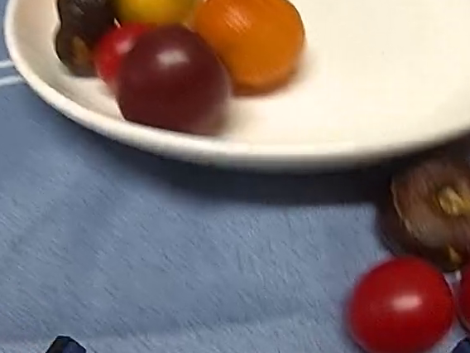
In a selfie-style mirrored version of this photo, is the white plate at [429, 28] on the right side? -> no
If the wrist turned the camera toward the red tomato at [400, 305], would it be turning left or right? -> right
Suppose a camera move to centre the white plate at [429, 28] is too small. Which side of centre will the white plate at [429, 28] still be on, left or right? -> right
